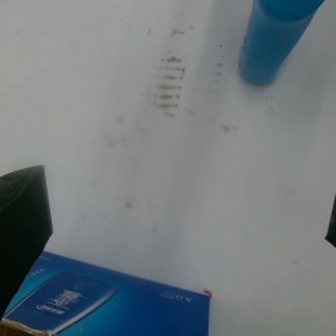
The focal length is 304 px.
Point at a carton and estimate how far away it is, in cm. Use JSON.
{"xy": [107, 300], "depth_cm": 27.6}
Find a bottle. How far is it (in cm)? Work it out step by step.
Position in the image: (272, 38)
Opposite edges: (249, 18), (293, 46)
Size in the image = sqrt((293 - 249)^2 + (46 - 18)^2) = 52 px
True size ≈ 4.2 cm
Distance from the camera = focal length * true size / size in the image = 304 * 4.2 / 52 = 24.6 cm
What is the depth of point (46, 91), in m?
0.385
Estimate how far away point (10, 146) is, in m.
0.391
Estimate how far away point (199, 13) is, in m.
0.356
